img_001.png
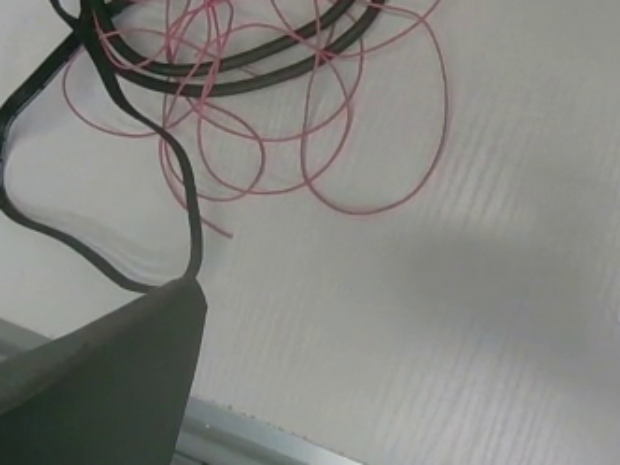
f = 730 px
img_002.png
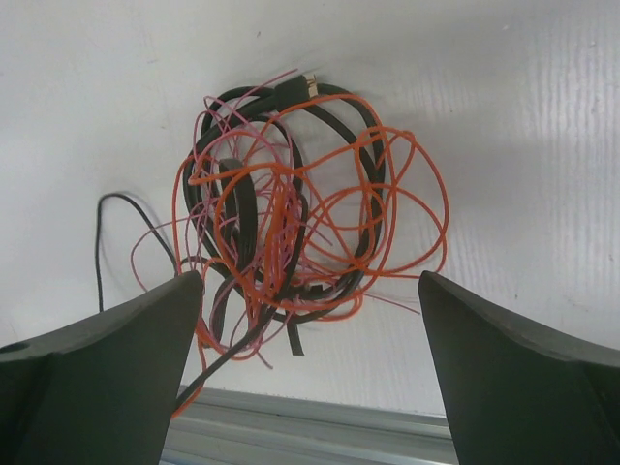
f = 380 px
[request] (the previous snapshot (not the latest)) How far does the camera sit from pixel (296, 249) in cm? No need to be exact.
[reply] Pixel (296, 249) sits about 32 cm away.
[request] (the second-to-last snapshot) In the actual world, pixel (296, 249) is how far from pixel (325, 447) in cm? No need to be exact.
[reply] I'd say 9 cm.
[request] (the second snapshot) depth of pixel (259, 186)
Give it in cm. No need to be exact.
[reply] Roughly 25 cm from the viewpoint.
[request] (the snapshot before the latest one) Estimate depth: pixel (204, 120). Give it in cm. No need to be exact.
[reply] 33 cm from the camera.
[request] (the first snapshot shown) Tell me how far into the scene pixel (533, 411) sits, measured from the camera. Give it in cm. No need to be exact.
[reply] It's about 29 cm away.
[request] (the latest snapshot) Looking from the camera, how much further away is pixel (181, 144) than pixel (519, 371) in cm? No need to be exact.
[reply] Just about 19 cm.
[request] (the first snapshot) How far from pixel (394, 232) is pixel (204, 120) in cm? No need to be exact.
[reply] Roughly 10 cm.
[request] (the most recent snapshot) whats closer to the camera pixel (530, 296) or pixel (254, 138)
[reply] Pretty sure it's pixel (530, 296).
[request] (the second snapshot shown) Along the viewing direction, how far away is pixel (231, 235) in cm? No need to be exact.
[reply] Pixel (231, 235) sits about 24 cm away.
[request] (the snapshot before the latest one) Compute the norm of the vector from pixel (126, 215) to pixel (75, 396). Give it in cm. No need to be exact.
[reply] Straight line: 25 cm.
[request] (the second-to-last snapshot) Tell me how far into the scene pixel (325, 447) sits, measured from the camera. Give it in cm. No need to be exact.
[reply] 32 cm from the camera.
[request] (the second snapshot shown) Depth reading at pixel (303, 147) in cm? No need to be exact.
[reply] Looks like 23 cm.
